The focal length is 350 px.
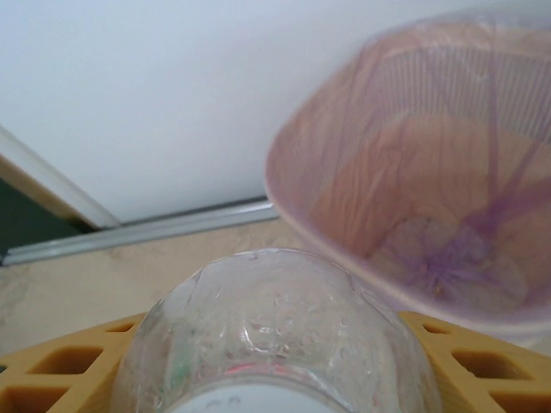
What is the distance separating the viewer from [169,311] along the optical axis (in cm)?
7.4

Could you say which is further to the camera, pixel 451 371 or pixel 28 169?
pixel 28 169

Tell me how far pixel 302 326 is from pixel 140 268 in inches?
25.97

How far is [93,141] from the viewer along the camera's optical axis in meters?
0.620

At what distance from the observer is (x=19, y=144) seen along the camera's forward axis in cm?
63.1

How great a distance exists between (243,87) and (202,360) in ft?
1.657

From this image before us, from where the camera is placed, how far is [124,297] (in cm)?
63.7

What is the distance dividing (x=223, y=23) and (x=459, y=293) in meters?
0.465

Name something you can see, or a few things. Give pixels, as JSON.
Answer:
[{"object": "clear bottle", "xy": [278, 328]}]

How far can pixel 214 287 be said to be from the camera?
75 millimetres

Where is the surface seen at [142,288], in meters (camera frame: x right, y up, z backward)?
(-0.240, -0.149, -0.635)

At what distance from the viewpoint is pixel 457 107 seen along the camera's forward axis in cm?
36.9

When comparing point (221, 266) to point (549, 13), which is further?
point (549, 13)

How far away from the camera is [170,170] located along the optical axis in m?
0.681

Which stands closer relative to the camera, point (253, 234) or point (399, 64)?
point (399, 64)

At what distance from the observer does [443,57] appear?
33.4cm

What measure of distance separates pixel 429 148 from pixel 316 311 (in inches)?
16.57

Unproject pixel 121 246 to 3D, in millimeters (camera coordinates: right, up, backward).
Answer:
(-312, -82, -709)
